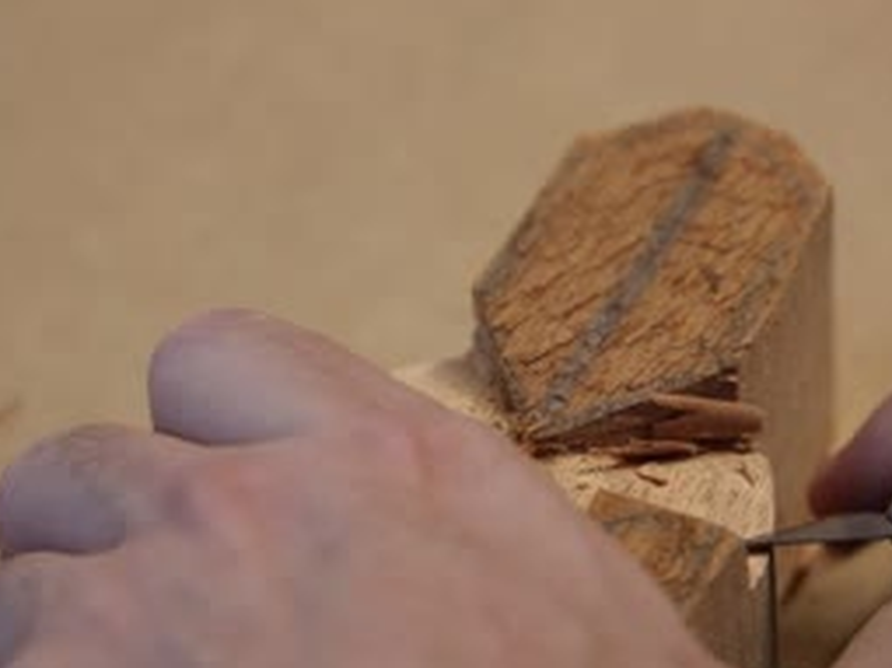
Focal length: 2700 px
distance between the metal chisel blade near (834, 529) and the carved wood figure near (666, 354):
3.2 centimetres.
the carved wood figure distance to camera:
35.6 centimetres.
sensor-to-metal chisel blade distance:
35.4 centimetres.
